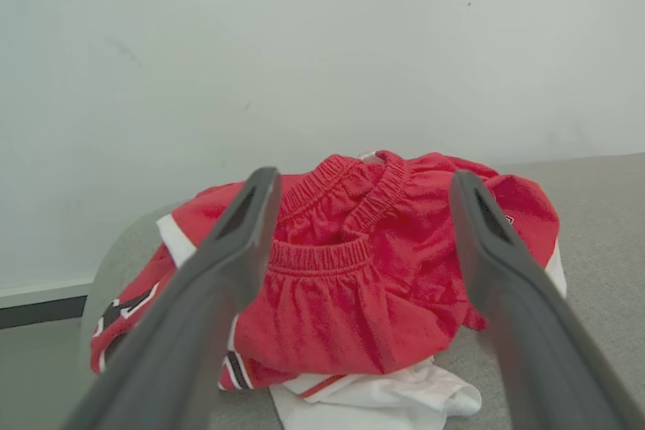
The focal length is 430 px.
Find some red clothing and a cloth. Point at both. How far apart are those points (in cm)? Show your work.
Red clothing: pixel (359, 308), depth ~ 21.4 cm
Cloth: pixel (371, 405), depth ~ 22.5 cm
Difference in the image plane ~ 5.6 cm
Depth difference = 22.5 - 21.4 = 1.1 cm
Total distance = sqrt(difference in the image plane**2 + depth difference**2) = sqrt(5.6**2 + 1.1**2) = 5.7 cm
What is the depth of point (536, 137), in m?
0.93
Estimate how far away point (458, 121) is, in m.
0.82
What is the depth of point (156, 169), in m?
0.63
